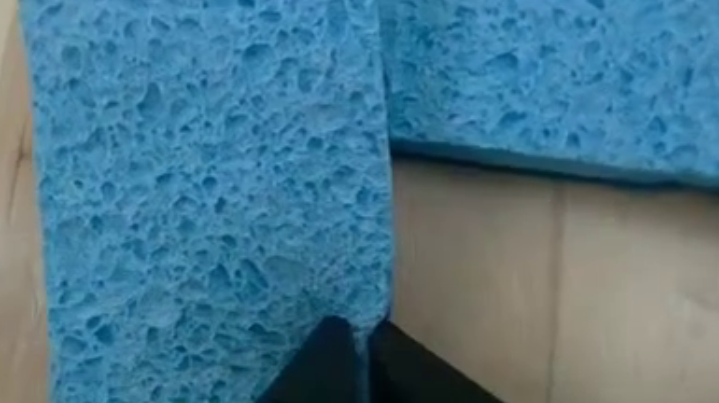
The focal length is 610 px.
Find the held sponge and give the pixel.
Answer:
(208, 183)

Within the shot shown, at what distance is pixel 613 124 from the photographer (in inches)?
4.16

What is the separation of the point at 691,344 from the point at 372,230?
0.182 feet

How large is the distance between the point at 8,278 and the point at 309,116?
0.078 meters

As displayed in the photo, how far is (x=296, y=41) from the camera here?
0.101 metres

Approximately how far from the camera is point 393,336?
3.89 inches

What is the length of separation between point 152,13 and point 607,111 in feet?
0.253

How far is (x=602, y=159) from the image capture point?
0.105 meters

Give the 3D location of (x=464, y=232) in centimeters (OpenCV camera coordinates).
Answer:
(1.8, 0.6, 11.3)

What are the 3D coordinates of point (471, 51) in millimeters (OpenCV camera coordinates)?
(19, -25, 108)

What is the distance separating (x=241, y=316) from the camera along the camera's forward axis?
0.320ft

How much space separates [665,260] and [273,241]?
2.58 inches

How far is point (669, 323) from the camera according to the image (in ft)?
0.344

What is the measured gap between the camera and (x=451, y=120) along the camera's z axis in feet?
0.353

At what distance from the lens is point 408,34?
0.110 m
